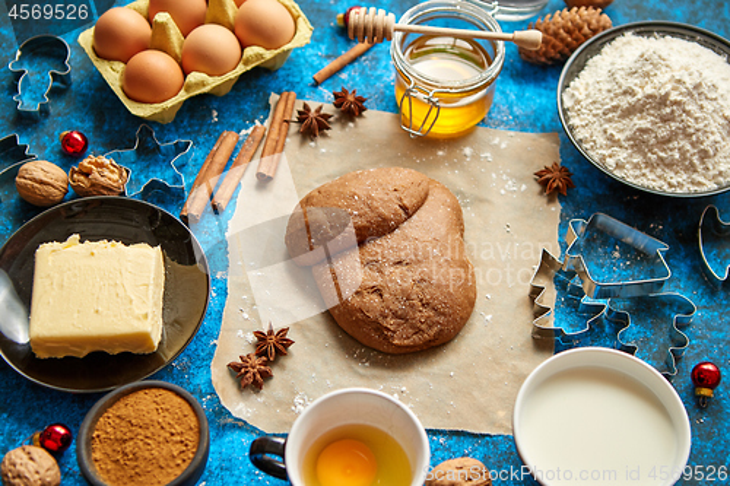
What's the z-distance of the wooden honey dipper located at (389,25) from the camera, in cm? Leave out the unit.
63.3
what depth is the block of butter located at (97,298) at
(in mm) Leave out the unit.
576
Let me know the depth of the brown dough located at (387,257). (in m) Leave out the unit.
0.622
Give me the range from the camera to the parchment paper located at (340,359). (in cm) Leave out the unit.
61.6
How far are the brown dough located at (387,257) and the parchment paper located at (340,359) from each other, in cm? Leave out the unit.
8.3
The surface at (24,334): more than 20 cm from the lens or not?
yes
